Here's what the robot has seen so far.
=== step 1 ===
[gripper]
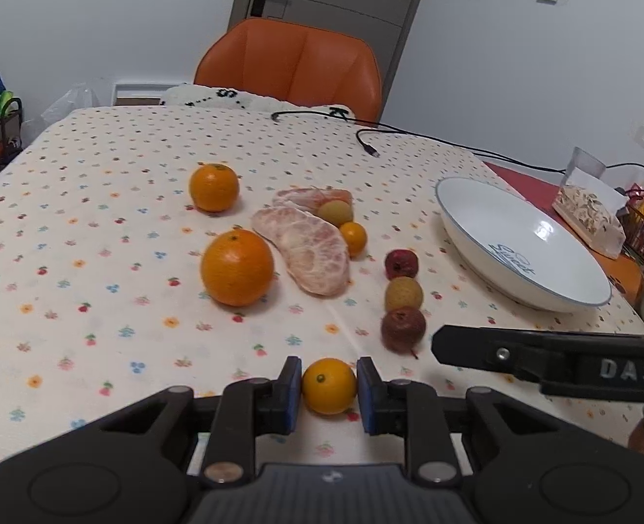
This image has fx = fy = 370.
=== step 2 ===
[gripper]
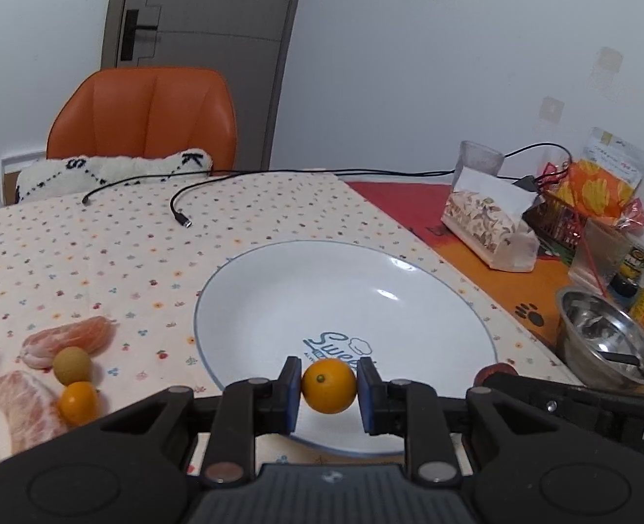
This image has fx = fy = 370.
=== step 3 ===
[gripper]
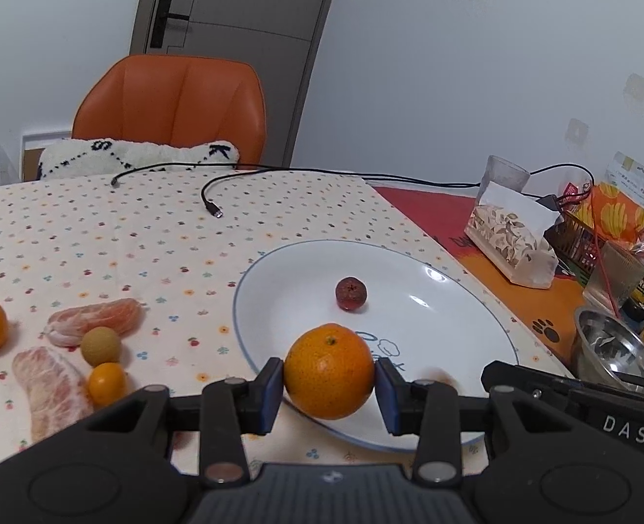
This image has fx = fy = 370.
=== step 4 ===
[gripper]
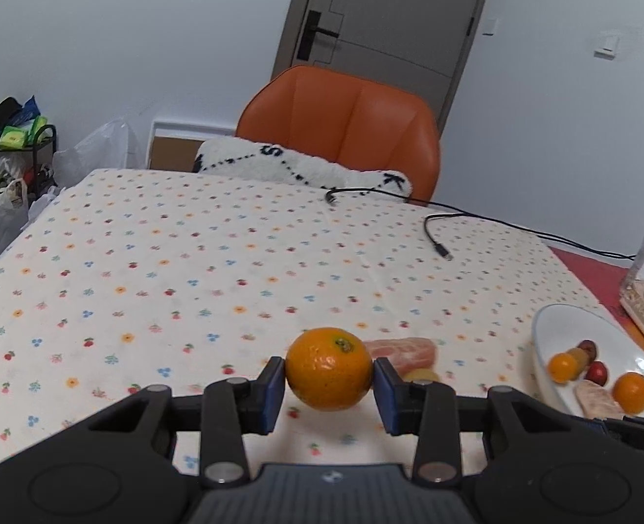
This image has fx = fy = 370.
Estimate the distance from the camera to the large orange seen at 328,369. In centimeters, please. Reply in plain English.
I'd say 13.4 centimeters.
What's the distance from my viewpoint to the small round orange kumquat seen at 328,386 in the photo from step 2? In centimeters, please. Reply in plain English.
Close to 13.3 centimeters.
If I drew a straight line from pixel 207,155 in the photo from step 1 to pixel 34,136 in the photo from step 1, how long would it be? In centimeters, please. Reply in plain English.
About 139.3 centimeters, straight-line.
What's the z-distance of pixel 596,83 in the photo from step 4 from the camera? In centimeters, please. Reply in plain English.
It's roughly 81.7 centimeters from the lens.
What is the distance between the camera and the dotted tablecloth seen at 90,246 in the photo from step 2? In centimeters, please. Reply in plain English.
Maybe 31.7 centimeters.
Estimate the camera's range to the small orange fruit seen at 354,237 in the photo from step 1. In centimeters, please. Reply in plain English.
About 25.5 centimeters.
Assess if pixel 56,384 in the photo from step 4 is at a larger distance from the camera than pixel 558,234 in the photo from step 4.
no
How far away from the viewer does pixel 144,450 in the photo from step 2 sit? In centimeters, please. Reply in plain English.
Looks like 6.2 centimeters.
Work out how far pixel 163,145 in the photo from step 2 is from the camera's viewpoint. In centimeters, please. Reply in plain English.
77.9 centimeters from the camera.
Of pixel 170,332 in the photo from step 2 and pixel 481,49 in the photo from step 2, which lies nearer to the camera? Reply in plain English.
Going with pixel 170,332 in the photo from step 2.
